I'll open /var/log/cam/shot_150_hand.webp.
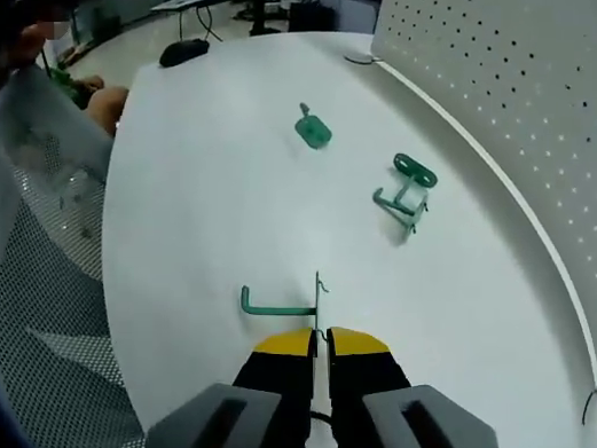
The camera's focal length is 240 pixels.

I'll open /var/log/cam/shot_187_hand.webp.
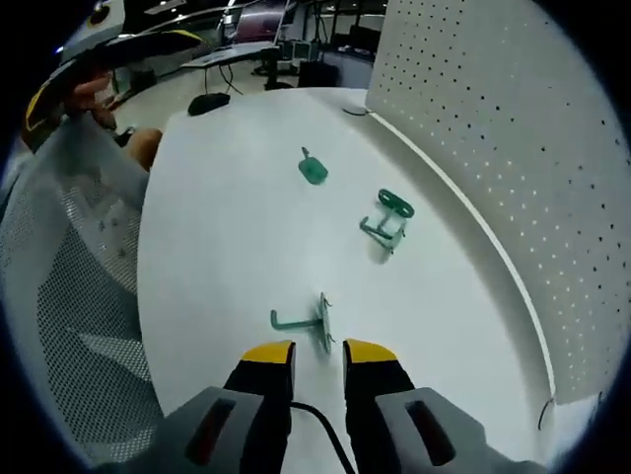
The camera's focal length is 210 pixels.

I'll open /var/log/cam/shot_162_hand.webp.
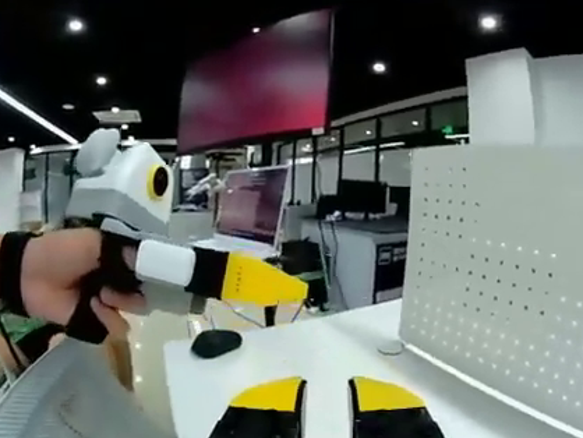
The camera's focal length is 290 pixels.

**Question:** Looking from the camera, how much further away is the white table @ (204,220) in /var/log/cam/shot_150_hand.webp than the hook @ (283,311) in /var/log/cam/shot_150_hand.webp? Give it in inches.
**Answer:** The extra depth of the white table @ (204,220) in /var/log/cam/shot_150_hand.webp over the hook @ (283,311) in /var/log/cam/shot_150_hand.webp is 1.3 in.

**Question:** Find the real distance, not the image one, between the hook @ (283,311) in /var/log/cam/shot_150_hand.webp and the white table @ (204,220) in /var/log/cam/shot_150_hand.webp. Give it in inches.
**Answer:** distance from the hook @ (283,311) in /var/log/cam/shot_150_hand.webp to the white table @ (204,220) in /var/log/cam/shot_150_hand.webp is roughly 3.5 in

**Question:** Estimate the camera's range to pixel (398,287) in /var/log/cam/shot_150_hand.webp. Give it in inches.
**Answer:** From the look of it, pixel (398,287) in /var/log/cam/shot_150_hand.webp is 6.0 in from the camera.

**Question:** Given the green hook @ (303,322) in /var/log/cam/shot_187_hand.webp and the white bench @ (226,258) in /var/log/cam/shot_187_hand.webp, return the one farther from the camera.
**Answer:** From the camera's viewpoint, the farther of the green hook @ (303,322) in /var/log/cam/shot_187_hand.webp and the white bench @ (226,258) in /var/log/cam/shot_187_hand.webp is the white bench.

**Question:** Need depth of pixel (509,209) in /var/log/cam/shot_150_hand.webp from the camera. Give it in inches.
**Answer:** The camera's distance to pixel (509,209) in /var/log/cam/shot_150_hand.webp comes out to 7.6 in.

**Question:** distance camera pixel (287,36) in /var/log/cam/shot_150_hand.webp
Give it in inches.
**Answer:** The camera's distance to pixel (287,36) in /var/log/cam/shot_150_hand.webp comes out to 16.0 in.

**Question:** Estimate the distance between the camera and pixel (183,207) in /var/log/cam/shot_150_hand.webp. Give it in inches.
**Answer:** The camera is separated from pixel (183,207) in /var/log/cam/shot_150_hand.webp by 7.0 in.

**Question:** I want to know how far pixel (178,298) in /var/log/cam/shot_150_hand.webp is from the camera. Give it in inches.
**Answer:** In camera coordinates, pixel (178,298) in /var/log/cam/shot_150_hand.webp has a depth of 5.6 in.

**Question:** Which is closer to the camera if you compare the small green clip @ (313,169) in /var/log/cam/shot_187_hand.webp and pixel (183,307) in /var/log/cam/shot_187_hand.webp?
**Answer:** Depth-wise, of the small green clip @ (313,169) in /var/log/cam/shot_187_hand.webp and pixel (183,307) in /var/log/cam/shot_187_hand.webp, the nearer is pixel (183,307) in /var/log/cam/shot_187_hand.webp.

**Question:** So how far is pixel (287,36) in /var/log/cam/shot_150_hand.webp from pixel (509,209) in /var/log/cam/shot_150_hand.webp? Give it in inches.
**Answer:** A straight line from pixel (287,36) in /var/log/cam/shot_150_hand.webp to pixel (509,209) in /var/log/cam/shot_150_hand.webp would be 20.4 in long.

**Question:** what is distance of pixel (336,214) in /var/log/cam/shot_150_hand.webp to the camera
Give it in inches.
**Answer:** In camera coordinates, pixel (336,214) in /var/log/cam/shot_150_hand.webp has a depth of 7.1 in.

